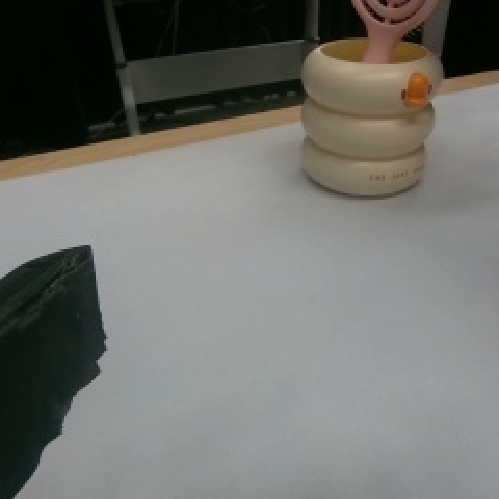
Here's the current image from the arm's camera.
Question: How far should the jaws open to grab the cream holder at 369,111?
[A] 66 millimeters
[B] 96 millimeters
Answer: [B] 96 millimeters

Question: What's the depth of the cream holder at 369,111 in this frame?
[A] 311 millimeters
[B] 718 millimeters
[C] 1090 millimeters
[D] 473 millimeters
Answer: [A] 311 millimeters

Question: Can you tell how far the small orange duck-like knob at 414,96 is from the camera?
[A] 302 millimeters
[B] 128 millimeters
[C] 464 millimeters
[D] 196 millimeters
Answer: [A] 302 millimeters

